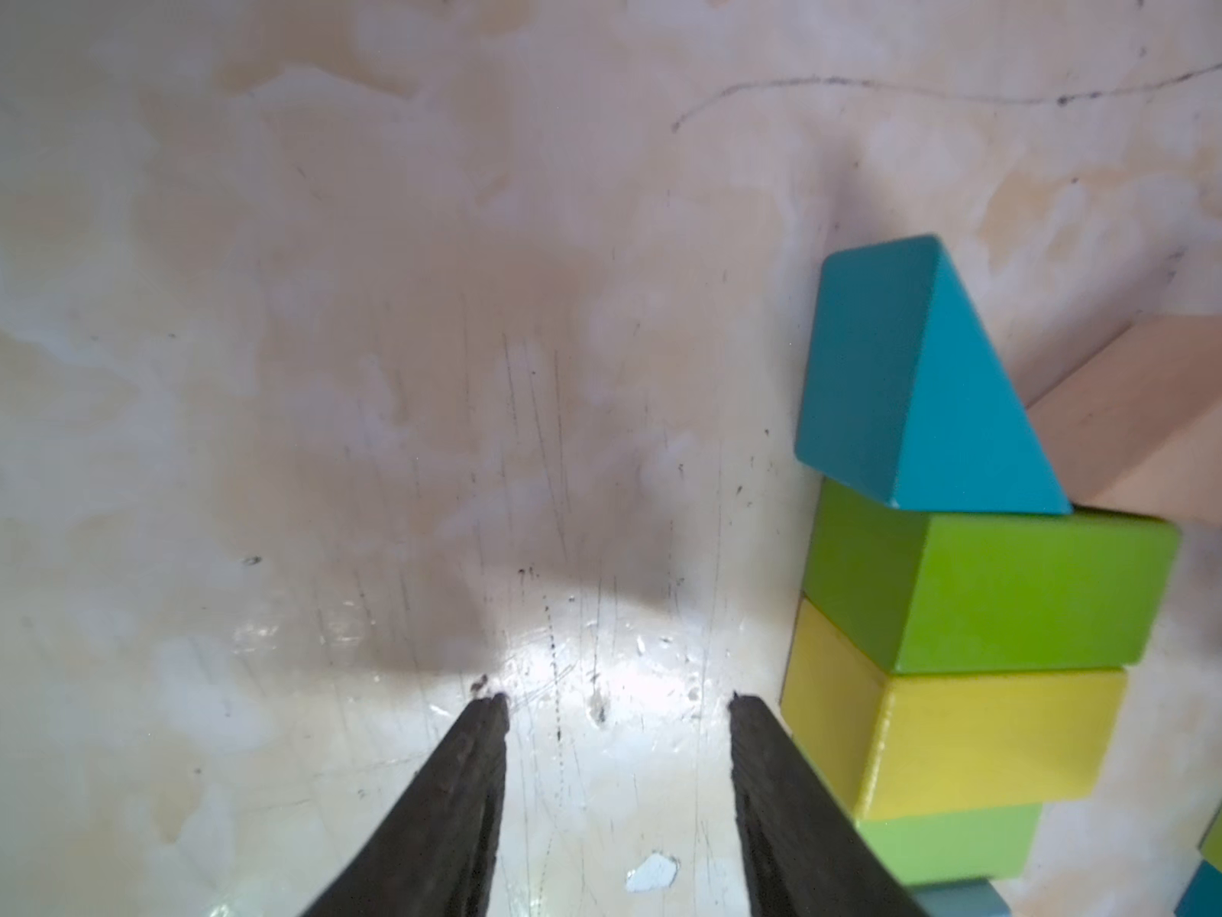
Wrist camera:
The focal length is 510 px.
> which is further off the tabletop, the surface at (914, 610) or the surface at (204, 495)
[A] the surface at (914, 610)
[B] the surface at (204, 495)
A
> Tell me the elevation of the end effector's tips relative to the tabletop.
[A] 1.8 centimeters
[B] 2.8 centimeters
A
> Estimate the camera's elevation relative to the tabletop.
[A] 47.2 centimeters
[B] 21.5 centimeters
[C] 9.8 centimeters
C
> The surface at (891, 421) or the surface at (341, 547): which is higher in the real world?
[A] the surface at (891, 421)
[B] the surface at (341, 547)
A
